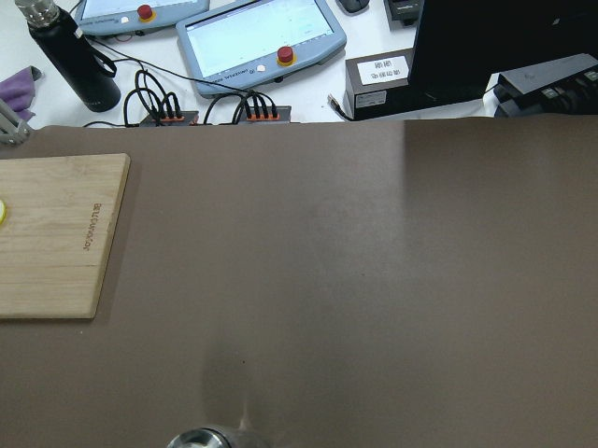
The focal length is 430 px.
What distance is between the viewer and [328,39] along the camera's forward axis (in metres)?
0.81

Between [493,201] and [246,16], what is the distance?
61.4cm

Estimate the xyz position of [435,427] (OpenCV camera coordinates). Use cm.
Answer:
(14.1, 21.2, 44.5)

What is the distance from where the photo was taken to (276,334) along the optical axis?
1.654 feet

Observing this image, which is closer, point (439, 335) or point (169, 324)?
point (439, 335)

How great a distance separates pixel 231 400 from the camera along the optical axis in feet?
1.57

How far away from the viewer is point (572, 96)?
64.6cm

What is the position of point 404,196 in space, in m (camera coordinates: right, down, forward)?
(0.137, -0.034, 0.564)

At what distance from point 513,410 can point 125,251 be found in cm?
49.5

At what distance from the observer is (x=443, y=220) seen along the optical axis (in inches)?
21.39

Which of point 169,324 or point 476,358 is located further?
point 169,324

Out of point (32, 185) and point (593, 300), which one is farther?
point (32, 185)

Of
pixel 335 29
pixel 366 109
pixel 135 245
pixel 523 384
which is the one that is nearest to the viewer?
pixel 523 384

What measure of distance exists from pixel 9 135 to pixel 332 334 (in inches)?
22.32

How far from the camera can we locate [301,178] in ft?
1.94

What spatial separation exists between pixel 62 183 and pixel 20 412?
0.30m

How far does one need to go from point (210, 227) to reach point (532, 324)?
404 mm

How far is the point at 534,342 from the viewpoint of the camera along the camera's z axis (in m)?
0.47

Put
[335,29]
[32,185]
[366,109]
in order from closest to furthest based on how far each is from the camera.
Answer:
[32,185]
[366,109]
[335,29]

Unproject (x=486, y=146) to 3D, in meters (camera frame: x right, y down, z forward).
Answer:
(0.253, -0.104, 0.583)

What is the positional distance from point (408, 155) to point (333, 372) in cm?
30.3

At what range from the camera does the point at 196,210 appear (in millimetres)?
589

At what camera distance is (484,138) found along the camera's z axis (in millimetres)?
588
